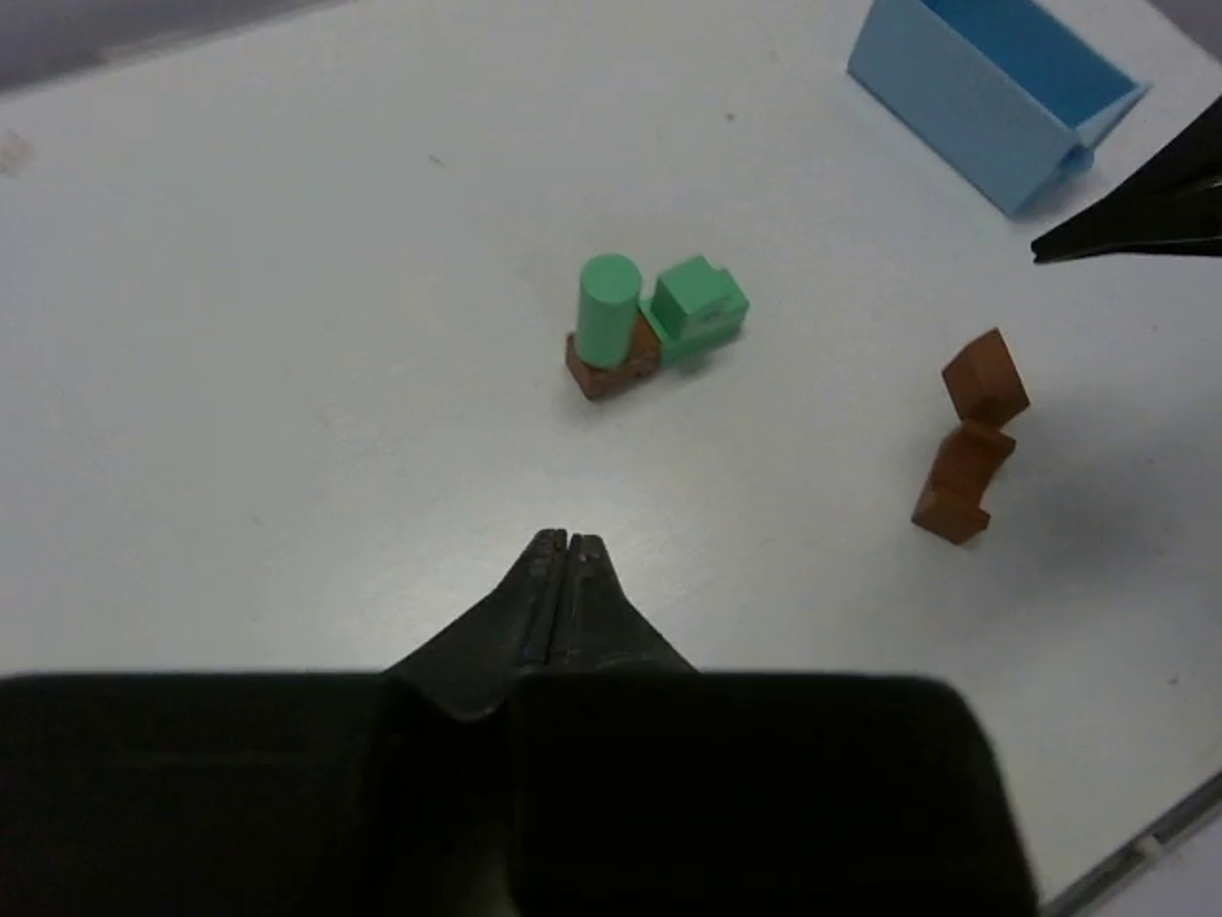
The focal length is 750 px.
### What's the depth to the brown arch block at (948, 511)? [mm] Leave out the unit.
389

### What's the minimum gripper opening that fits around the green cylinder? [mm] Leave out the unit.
28

